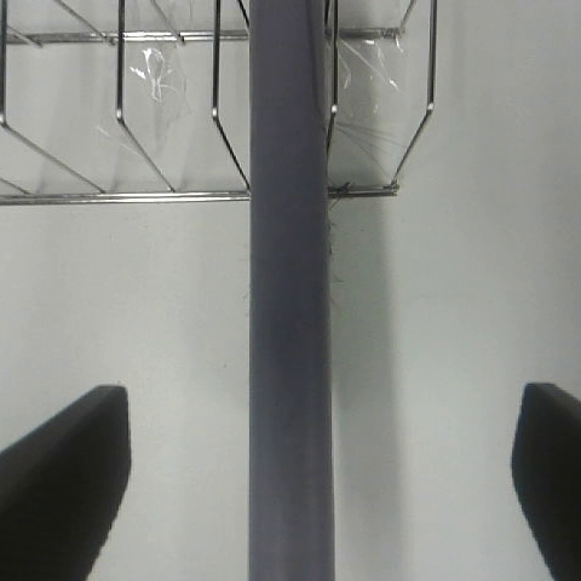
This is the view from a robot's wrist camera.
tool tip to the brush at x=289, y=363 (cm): 8.7
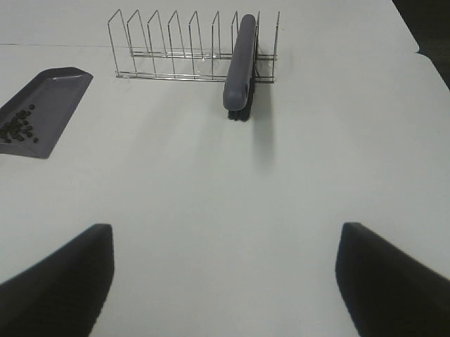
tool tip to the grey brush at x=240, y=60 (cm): 38.3
